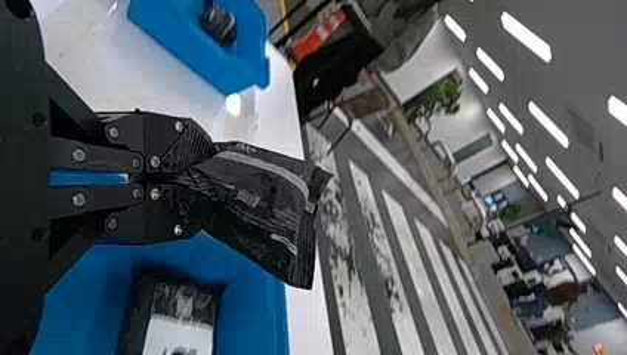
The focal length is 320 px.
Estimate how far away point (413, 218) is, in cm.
454.1
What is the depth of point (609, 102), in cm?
378.2
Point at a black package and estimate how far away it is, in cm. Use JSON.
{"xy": [170, 329], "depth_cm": 25.1}
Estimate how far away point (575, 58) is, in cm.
396.4
